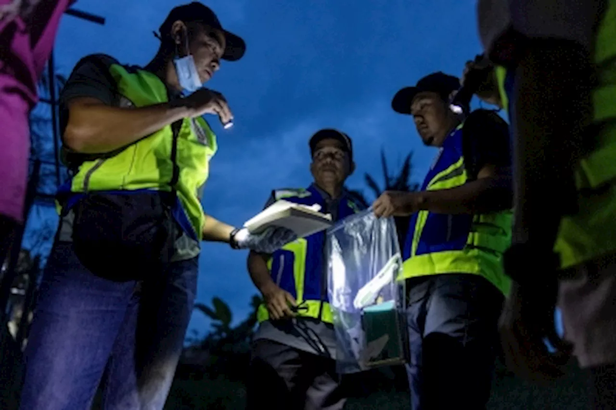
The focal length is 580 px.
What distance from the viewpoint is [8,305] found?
659 centimetres

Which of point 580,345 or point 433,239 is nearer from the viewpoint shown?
point 580,345

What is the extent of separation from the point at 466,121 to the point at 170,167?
1.21m

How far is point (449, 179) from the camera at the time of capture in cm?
261

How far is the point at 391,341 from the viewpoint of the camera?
2523 millimetres

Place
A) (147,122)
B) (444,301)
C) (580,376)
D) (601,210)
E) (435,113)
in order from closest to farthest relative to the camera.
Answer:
(601,210) < (147,122) < (444,301) < (435,113) < (580,376)

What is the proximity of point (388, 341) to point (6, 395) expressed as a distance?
4.11 meters

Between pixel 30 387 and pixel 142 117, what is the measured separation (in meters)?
0.86

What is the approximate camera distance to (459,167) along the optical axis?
2555 mm

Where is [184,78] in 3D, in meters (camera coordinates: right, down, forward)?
(-0.48, -0.50, 2.28)

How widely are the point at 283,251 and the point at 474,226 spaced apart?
1254mm

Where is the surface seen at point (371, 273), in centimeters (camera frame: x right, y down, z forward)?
(33, 36, 299)

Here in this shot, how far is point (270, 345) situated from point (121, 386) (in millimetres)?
1290

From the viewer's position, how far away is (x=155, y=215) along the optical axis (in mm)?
1899

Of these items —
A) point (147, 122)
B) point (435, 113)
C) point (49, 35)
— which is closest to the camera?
point (49, 35)

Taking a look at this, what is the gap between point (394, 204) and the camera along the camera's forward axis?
2580 millimetres

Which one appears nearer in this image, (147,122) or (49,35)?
(49,35)

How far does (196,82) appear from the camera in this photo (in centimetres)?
229

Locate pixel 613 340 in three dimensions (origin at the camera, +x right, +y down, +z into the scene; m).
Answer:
(0.44, 0.20, 0.84)

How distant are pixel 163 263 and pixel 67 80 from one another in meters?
0.69

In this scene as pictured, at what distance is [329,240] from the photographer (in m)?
3.31

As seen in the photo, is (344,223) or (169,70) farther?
(344,223)

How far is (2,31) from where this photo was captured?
55.5 inches
